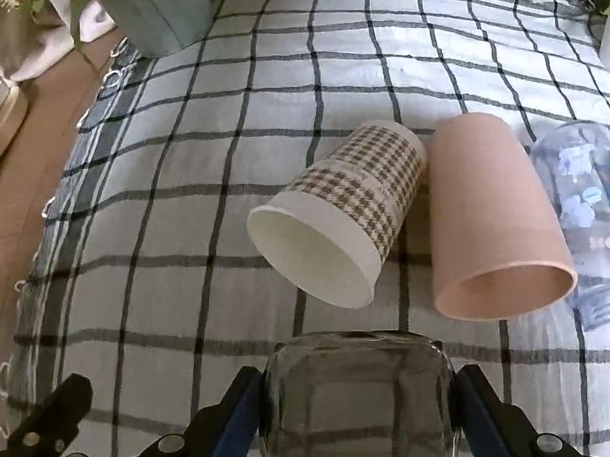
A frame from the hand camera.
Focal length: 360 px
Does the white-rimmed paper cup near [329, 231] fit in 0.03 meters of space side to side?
no
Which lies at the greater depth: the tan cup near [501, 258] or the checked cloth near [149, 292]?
the checked cloth
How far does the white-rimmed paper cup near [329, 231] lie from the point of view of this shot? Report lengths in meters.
roughly 0.146 meters
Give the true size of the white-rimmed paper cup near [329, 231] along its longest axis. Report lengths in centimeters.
roughly 10.1 centimeters
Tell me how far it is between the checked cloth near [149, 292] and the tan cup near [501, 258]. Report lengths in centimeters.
roughly 20.7 centimeters
